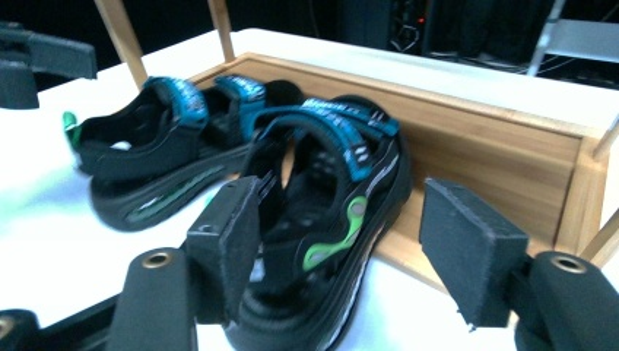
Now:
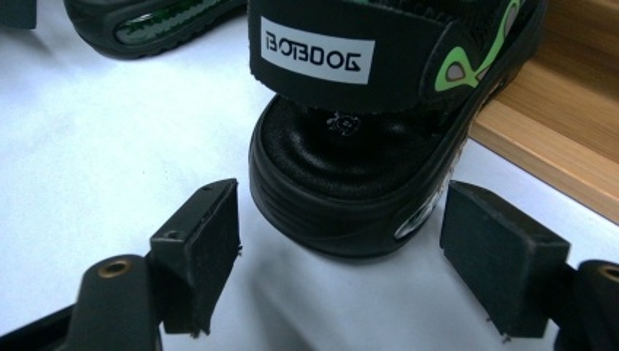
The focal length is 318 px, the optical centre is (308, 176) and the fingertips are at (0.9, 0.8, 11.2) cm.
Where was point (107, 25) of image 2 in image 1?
[122, 213]
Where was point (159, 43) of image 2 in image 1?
[157, 217]
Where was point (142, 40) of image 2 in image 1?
[145, 217]
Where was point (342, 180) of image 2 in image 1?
[274, 320]
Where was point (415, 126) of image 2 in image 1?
[320, 274]
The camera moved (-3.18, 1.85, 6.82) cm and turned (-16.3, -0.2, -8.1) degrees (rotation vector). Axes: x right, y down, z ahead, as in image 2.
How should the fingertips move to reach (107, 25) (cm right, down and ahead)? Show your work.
In image 1: (122, 213)
Lens distortion: small
Without the rotation = (122, 213) rotated by (16.3, 0.2, 8.1) degrees = (123, 95)
Disparity in y = 95 - 25 = 70 px
Pixels from centre = 95 - 176 = -81 px
Depth = (focal length · move down - pixels from centre · move ahead) / disparity = (318 · 1.85 - (-81) · 6.82) / 70 = (588.3 - (-552.42)) / 70 = 1140.72 / 70 = 16.3 cm
Right of the camera = (x - centre x) · depth / focal length = (107 - 308) · 16.3 / 318 = -10.3 cm
Down from the camera = (y - centre y) · depth / focal length = (25 - 176) · 16.3 / 318 = -7.7 cm
Offset = (right, down, depth) - fingertips = (-10.3, -7.7, 16.3) - (0.9, 0.8, 11.2) = (-11.2, -8.5, 5.1) cm
Between the fingers? no
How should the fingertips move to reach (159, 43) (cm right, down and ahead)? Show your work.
In image 1: (157, 217)
Lens distortion: small
Without the rotation = (157, 217) rotated by (16.3, 0.2, 8.1) degrees = (158, 104)
Disparity in y = 104 - 43 = 61 px
Pixels from centre = 104 - 176 = -72 px
Depth = (focal length · move down - pixels from centre · move ahead) / disparity = (318 · 1.85 - (-72) · 6.82) / 61 = (588.3 - (-491.04)) / 61 = 1079.34 / 61 = 17.7 cm
Right of the camera = (x - centre x) · depth / focal length = (159 - 308) · 17.7 / 318 = -8.3 cm
Down from the camera = (y - centre y) · depth / focal length = (43 - 176) · 17.7 / 318 = -7.4 cm
Offset = (right, down, depth) - fingertips = (-8.3, -7.4, 17.7) - (0.9, 0.8, 11.2) = (-9.2, -8.2, 6.5) cm
Between the fingers? no
